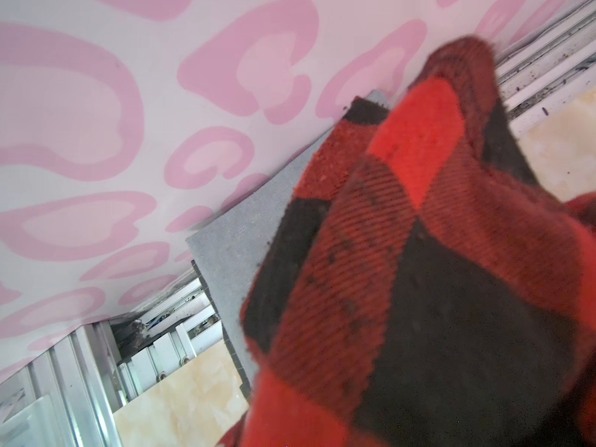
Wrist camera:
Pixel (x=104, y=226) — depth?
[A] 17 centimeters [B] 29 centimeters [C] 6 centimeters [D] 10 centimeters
A
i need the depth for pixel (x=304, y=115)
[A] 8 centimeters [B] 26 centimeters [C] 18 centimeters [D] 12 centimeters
C
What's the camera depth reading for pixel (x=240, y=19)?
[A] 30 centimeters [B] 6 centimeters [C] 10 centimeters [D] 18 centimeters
C
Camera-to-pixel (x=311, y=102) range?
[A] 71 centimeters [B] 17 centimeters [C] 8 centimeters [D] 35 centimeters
B
